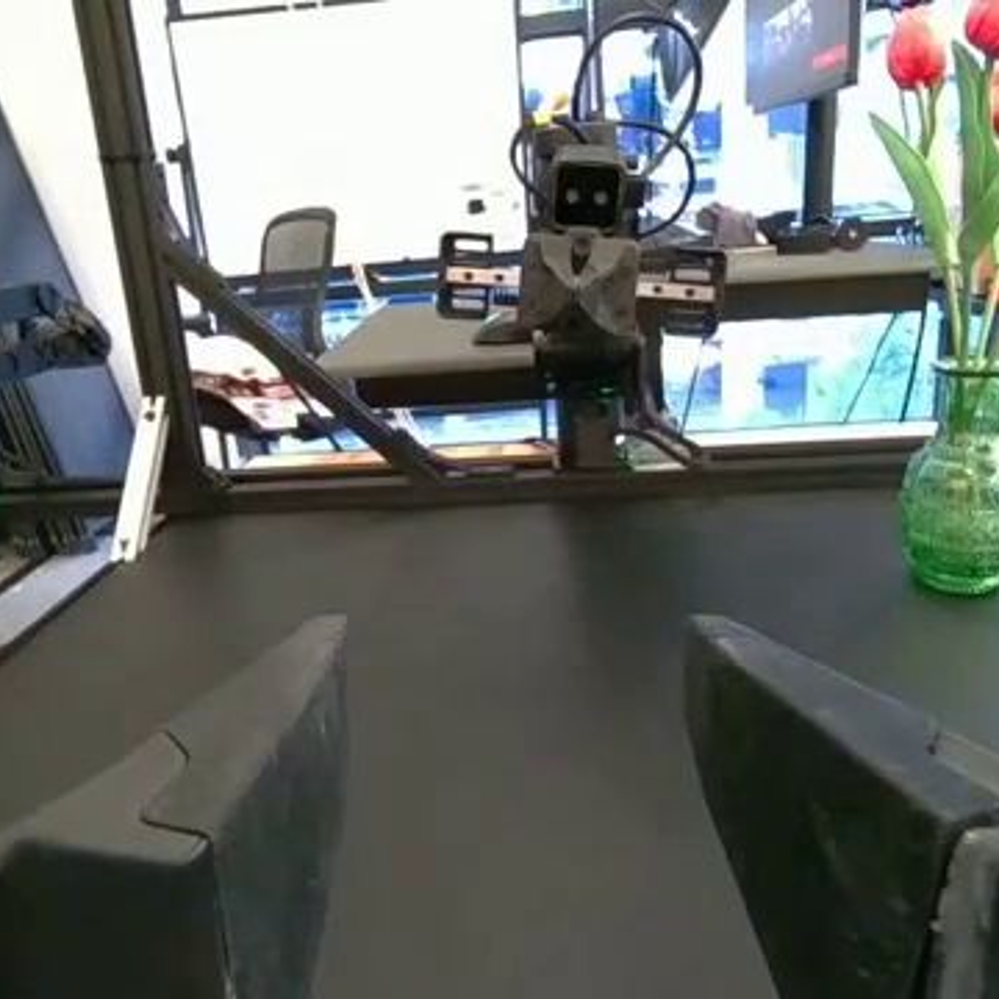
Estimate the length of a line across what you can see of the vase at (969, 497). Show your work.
Real size ≈ 13.7 cm
Opposite edges: (969, 364), (969, 595)
Apparent size = 595 - 364 = 231 px
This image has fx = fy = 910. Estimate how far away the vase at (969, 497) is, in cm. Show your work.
Depth = focal length × real size / apparent size = 910 × 13.7 / 231 = 54.0 cm
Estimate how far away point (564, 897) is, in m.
0.338
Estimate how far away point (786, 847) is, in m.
0.083
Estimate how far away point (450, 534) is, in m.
0.719
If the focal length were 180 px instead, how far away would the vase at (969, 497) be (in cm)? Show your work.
Depth = focal length × real size / apparent size = 180 × 13.7 / 231 = 10.7 cm
